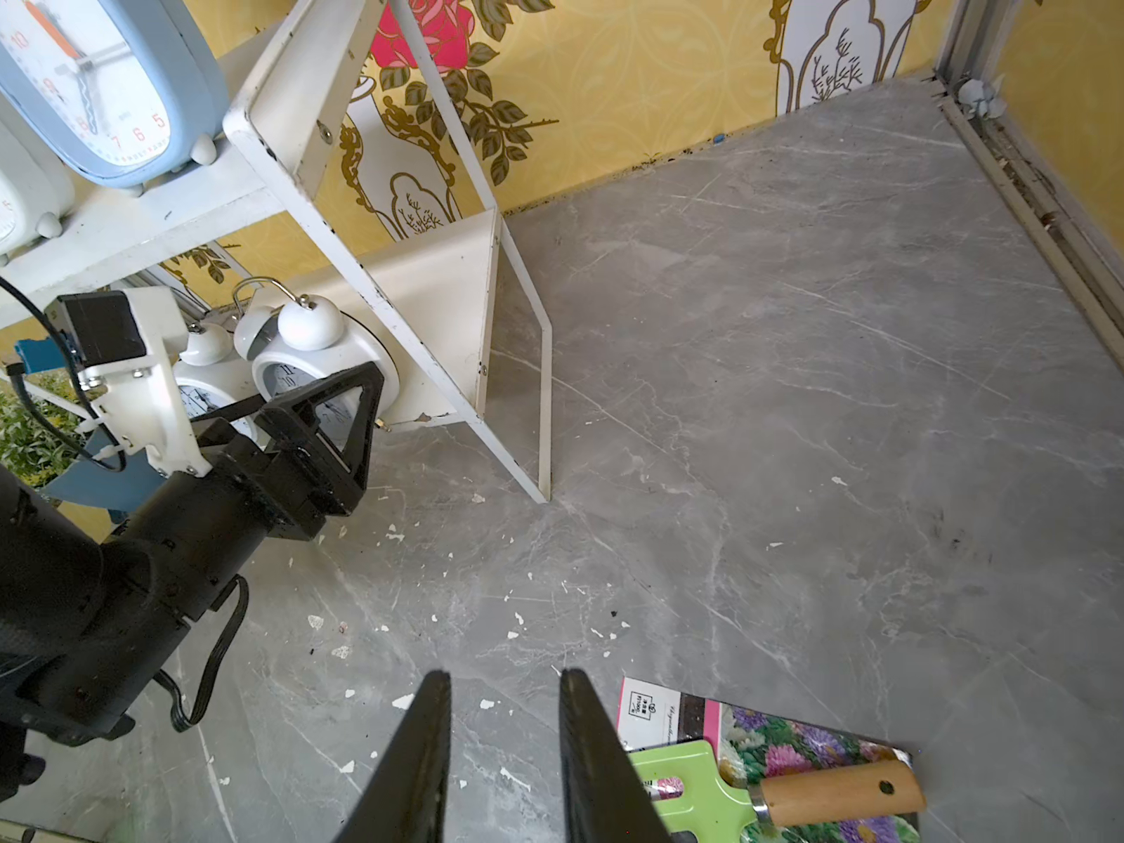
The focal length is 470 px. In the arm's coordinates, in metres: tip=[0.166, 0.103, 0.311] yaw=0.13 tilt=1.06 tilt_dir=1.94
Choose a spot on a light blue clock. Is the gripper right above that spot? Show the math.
Light blue clock: at (107, 72)
Spot straight below the gripper: (664, 727)
Offset right in the picture ≈ -0.157 m
Offset up in the picture ≈ 0.224 m
Picture right, in the arm's axes = (cos(yaw), sin(yaw)) = (cos(0.13), sin(0.13)) = (0.992, 0.130)
Picture up, in the arm's axes = (-sin(yaw), cos(yaw)) = (-0.130, 0.992)
Move = offset right · picture right + offset up · picture up = -0.157 · (0.992, 0.130) + 0.224 · (-0.130, 0.992) = (-0.185, 0.202) m
Target = tip + move = (0.166, 0.103) + (-0.185, 0.202) = (-0.019, 0.305) m
Length of the move = √((-0.185)² + 0.202²) = 0.274 m
Lined up (within 0.02 m)? 0.274 ≥ 0.02, so no
